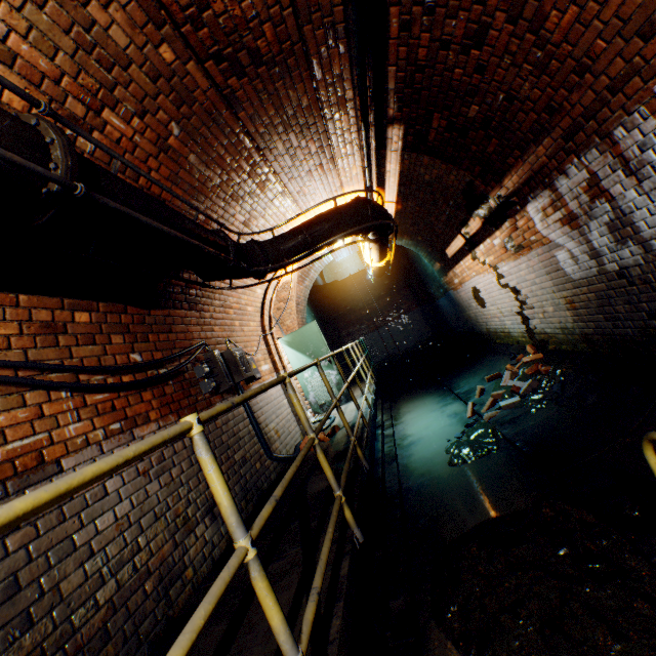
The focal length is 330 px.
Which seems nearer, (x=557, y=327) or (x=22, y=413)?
(x=22, y=413)

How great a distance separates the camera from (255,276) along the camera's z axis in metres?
4.34

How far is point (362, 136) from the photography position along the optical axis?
380 centimetres

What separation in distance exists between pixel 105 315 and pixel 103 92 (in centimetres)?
167

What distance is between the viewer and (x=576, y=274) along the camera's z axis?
154 inches

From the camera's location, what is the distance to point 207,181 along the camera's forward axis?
3771mm

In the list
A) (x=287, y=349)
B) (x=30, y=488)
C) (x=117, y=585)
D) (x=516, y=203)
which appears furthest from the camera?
(x=287, y=349)

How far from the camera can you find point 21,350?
6.94ft

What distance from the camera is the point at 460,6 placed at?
2.58 metres

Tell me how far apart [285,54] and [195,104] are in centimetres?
91

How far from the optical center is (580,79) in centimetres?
254

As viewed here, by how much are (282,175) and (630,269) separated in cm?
411

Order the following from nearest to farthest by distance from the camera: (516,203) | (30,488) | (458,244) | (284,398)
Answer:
(30,488) → (516,203) → (284,398) → (458,244)

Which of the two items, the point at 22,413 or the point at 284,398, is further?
the point at 284,398

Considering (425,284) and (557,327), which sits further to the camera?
(425,284)

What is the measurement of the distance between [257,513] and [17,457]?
238cm

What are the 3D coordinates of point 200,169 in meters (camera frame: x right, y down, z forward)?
(-1.39, -1.72, 3.57)

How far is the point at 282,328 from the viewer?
8.66 m

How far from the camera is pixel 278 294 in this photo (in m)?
8.13

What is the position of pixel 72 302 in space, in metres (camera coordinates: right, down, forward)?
(-1.98, -0.19, 2.53)

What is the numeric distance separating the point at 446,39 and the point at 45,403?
14.0 ft

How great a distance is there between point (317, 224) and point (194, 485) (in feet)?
10.8

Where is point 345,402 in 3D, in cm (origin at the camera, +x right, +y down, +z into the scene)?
(43, 177, 780)
